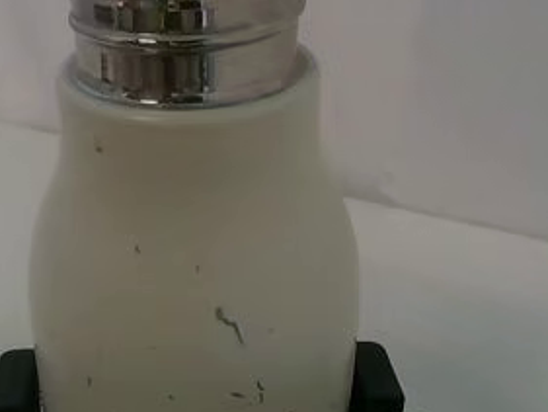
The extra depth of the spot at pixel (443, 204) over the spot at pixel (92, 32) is 364 mm.
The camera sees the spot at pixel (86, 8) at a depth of 118 mm.
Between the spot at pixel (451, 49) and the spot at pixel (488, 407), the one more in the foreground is the spot at pixel (488, 407).
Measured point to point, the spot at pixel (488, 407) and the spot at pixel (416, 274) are 97 mm apart.
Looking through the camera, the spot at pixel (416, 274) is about 438 mm away.
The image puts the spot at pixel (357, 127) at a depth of 474 mm.
